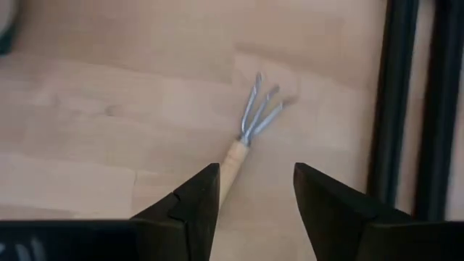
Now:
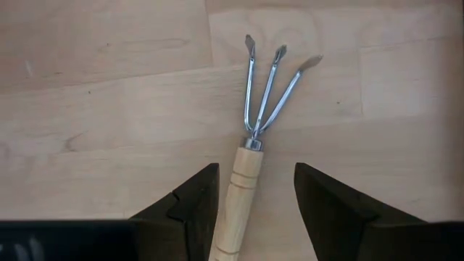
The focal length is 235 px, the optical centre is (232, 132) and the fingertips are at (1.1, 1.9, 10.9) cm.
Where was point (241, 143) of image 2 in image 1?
[237, 138]
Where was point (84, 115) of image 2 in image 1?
[128, 92]
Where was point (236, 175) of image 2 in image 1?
[229, 158]
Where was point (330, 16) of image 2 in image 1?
[307, 78]
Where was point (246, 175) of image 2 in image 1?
[236, 160]
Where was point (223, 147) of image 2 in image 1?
[222, 138]
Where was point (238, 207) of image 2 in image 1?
[226, 179]
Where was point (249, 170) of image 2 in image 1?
[239, 157]
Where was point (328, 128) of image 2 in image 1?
[291, 143]
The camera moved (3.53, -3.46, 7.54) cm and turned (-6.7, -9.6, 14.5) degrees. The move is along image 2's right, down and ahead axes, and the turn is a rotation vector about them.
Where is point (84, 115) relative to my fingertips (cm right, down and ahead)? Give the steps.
Match in image 1: (128, 92)
Lens distortion: small
Corrected for the turn = (128, 92) rotated by (6.7, 9.6, -14.5) degrees = (161, 88)
Disparity in x = 161 - 84 = 77 px
Pixels from centre = 161 - 232 = -71 px
Depth = (focal length * move right - pixels from centre * move ahead) / disparity = (235 * 3.53 - (-71) * 7.54) / 77 = (829.55 - (-535.34)) / 77 = 1364.89 / 77 = 17.7 cm
Right of the camera: about -11.3 cm
Down from the camera: about -1.3 cm
From the fingertips = (right, down, depth) - fingertips = (-11.3, -1.3, 17.7) - (1.1, 1.9, 10.9) = (-12.4, -3.2, 6.8) cm
Between the fingers? no
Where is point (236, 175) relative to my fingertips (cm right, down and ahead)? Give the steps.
Match in image 1: (229, 158)
Lens distortion: small
Corrected for the turn = (229, 158) rotated by (6.7, 9.6, -14.5) degrees = (271, 126)
Disparity in y = 126 - 175 = -49 px
Pixels from centre = 126 - 132 = -6 px
Depth = (focal length * move down - pixels from centre * move ahead) / disparity = (235 * (-3.46) - (-6) * 7.54) / (-49) = (-813.1 - (-45.24)) / (-49) = -767.86 / (-49) = 15.7 cm
Right of the camera = (x - centre x) * depth / focal length = (236 - 232) * 15.7 / 235 = 0.3 cm
Down from the camera = (y - centre y) * depth / focal length = (175 - 132) * 15.7 / 235 = 2.9 cm
From the fingertips = (right, down, depth) - fingertips = (0.3, 2.9, 15.7) - (1.1, 1.9, 10.9) = (-0.8, 1.0, 4.8) cm
Between the fingers? no
